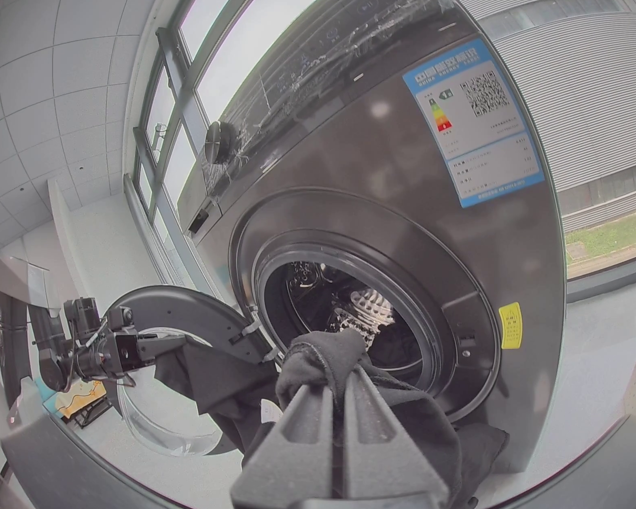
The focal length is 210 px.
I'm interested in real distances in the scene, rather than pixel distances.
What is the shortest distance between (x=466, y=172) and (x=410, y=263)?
9.5 centimetres

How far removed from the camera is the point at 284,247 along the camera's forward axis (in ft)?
0.93

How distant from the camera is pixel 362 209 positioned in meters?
0.19

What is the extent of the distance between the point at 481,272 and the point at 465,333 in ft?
0.25

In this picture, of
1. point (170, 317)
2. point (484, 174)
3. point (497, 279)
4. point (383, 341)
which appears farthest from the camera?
point (383, 341)

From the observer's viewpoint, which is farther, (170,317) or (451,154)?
(170,317)

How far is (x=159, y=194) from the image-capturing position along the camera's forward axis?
2278mm

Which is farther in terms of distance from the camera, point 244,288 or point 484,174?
point 244,288

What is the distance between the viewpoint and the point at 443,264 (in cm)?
16.6

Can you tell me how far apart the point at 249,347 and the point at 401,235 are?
379 millimetres

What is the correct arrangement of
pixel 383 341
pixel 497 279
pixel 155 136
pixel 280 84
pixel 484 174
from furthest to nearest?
1. pixel 155 136
2. pixel 383 341
3. pixel 280 84
4. pixel 497 279
5. pixel 484 174

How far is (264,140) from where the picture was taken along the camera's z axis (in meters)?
0.21

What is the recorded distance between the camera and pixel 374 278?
0.704 ft

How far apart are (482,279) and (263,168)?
250 mm

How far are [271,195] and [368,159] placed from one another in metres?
0.13

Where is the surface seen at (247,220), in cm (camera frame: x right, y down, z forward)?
(-10.3, -4.9, 29.9)

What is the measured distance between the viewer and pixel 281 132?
0.634 feet

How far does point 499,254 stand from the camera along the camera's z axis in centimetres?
13.1

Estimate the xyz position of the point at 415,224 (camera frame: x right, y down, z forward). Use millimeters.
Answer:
(82, -25, 165)

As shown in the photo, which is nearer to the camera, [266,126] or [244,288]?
[266,126]

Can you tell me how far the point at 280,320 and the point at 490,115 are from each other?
1.444 feet

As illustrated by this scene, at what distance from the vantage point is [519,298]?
0.13 meters

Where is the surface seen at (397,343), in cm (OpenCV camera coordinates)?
(17.9, 20.5, 44.0)
